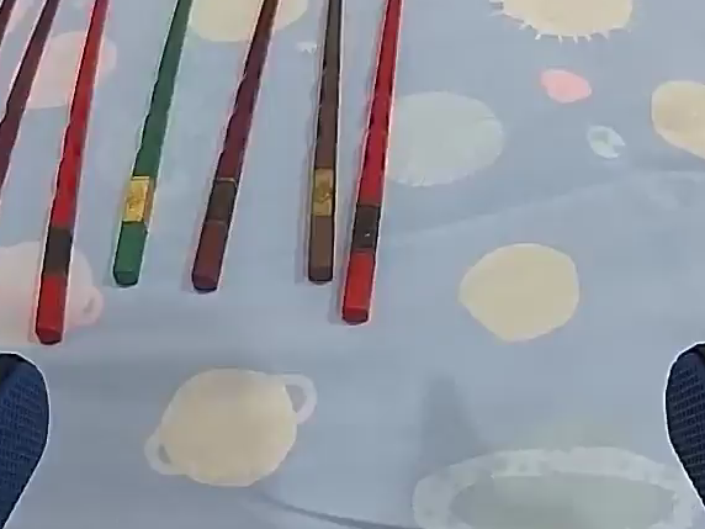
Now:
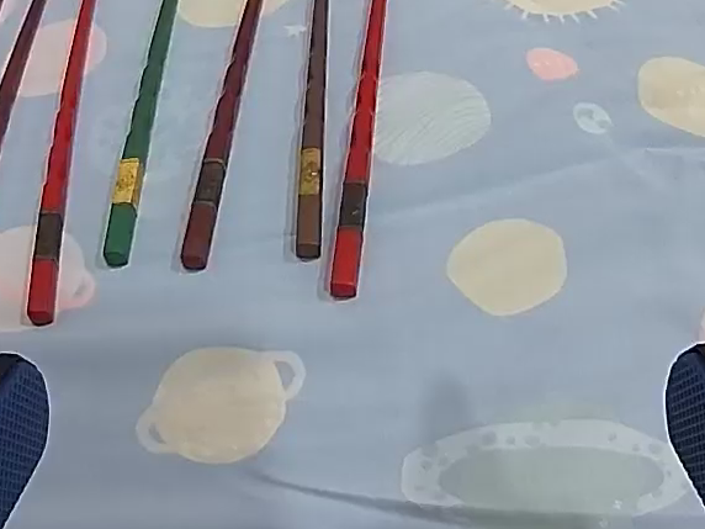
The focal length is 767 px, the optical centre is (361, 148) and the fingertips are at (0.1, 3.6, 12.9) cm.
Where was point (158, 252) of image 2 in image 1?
[168, 271]
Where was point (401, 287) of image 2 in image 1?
[412, 311]
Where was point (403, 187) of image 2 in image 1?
[415, 209]
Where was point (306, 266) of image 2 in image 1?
[317, 289]
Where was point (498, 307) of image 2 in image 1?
[510, 332]
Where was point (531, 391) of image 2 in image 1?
[542, 416]
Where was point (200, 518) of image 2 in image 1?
out of view
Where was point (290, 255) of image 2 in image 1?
[301, 278]
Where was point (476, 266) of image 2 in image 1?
[488, 291]
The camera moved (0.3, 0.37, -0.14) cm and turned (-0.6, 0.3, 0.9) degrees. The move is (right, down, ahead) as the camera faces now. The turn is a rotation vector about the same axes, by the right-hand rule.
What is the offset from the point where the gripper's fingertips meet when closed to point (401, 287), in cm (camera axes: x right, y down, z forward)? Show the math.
Same point in image 1: (412, 311)
Lens distortion: small
With the camera's turn undone = (412, 311) rotated by (0.6, -0.3, -0.9) degrees = (410, 302)
Shift in y = 302 - 287 = 15 px
Pixels from centre = 302 - 148 = 154 px
Depth = (focal length * move down - pixels from centre * move ahead) / shift = (767 * 0.37 - 154 * (-0.14)) / 15 = (283.79 - (-21.56)) / 15 = 305.35 / 15 = 20.4 cm
Right of the camera = (x - centre x) * depth / focal length = (401 - 361) * 20.4 / 767 = 1.1 cm
Down from the camera = (y - centre y) * depth / focal length = (287 - 148) * 20.4 / 767 = 3.7 cm
Offset = (right, down, depth) - fingertips = (1.1, 3.7, 20.4) - (0.1, 3.6, 12.9) = (1.0, 0.1, 7.5) cm
Between the fingers? no
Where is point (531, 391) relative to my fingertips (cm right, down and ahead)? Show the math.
Same point in image 1: (542, 416)
Lens distortion: too large to triangulate
Depth by eye: about 18.7 cm
Right of the camera: about 4.4 cm
Down from the camera: about 6.3 cm
Offset = (right, down, depth) - fingertips = (4.4, 6.3, 18.7) - (0.1, 3.6, 12.9) = (4.3, 2.7, 5.8) cm
Between the fingers? no
